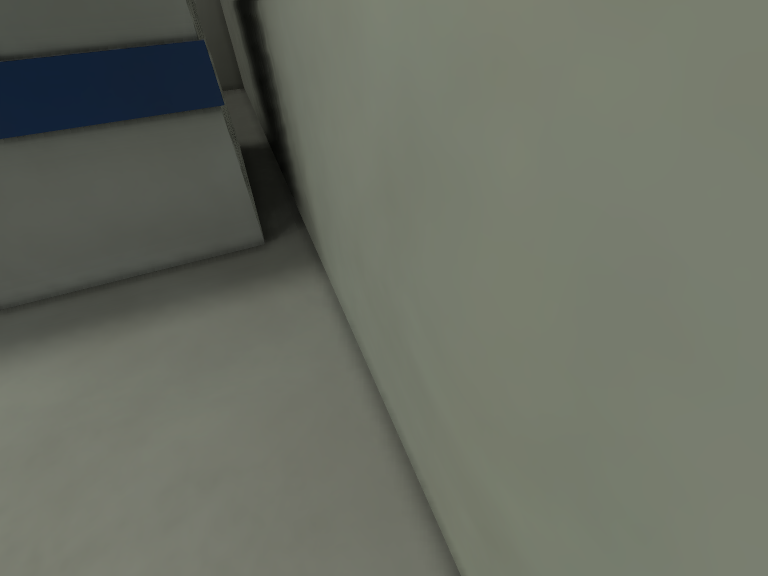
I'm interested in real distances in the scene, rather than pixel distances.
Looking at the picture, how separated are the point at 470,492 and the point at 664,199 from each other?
31.3cm

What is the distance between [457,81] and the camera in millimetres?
170

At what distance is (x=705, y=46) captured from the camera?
80 mm

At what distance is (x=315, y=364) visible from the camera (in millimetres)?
726

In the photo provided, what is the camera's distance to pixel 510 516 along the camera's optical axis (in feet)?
0.846

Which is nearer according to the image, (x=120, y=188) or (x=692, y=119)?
(x=692, y=119)

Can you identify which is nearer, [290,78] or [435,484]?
[435,484]

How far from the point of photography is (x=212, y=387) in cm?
69.7

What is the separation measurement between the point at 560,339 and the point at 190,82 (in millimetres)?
885

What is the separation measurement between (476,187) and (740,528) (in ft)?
0.502

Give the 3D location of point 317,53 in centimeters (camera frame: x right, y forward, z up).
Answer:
(-7.3, 39.6, 25.8)

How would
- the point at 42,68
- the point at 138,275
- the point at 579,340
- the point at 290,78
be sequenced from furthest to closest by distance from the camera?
the point at 138,275 > the point at 42,68 > the point at 290,78 > the point at 579,340

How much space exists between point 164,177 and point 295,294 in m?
0.412

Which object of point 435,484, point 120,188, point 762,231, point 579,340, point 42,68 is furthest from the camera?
point 120,188

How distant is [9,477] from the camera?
588 mm

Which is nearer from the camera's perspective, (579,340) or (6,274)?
(579,340)

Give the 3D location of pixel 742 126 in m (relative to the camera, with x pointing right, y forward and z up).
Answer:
(0.078, 0.078, 0.035)

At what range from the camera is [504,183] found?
0.521 feet

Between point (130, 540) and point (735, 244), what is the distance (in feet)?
2.363

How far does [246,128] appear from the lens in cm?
186.4

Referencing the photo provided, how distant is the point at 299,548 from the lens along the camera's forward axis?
1.627 ft

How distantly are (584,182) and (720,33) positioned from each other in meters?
0.047

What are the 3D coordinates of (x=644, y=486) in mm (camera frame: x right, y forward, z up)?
(96, 133, -73)
